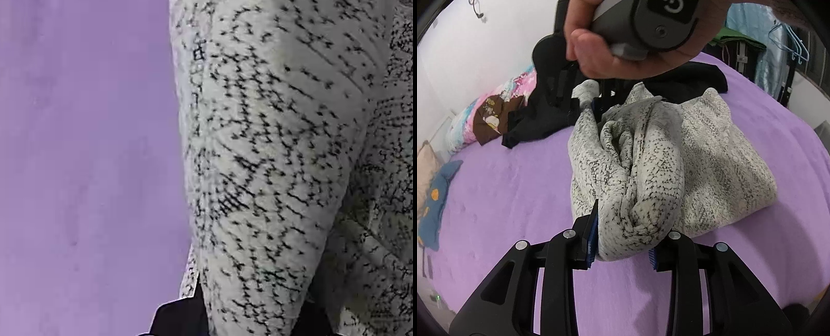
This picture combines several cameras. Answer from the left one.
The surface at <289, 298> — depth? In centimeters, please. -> Around 8.6 cm.
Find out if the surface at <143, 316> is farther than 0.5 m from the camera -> No
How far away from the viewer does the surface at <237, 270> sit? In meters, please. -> It's 0.086 m away.
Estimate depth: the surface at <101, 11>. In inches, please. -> Roughly 14.0 in.
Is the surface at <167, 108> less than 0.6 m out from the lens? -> Yes
